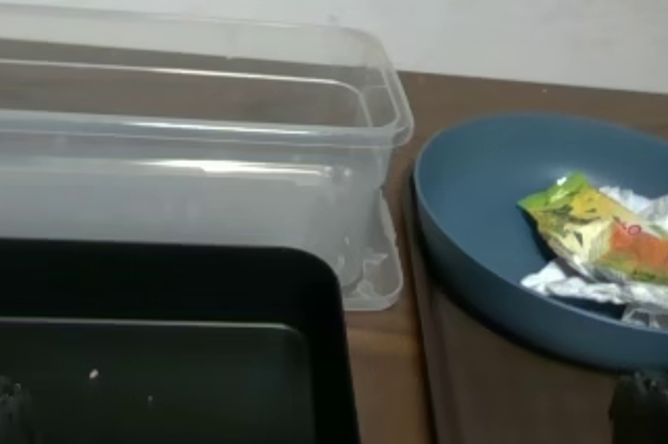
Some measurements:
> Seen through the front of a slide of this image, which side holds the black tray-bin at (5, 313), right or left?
Left.
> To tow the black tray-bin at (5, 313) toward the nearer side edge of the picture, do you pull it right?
No.
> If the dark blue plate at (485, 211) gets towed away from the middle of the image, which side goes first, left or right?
Right.
